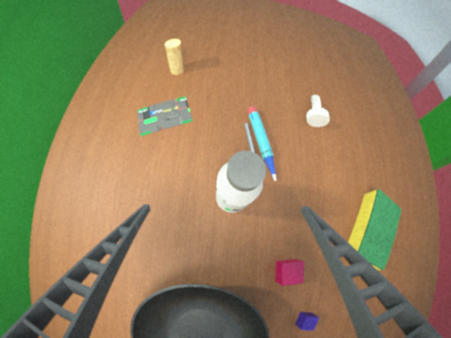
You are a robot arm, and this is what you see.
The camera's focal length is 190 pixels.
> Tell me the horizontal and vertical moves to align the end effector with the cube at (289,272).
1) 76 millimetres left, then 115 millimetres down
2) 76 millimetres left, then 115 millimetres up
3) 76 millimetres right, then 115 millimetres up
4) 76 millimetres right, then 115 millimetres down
4
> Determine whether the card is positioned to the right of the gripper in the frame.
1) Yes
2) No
2
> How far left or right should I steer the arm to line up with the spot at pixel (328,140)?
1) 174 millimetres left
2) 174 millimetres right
2
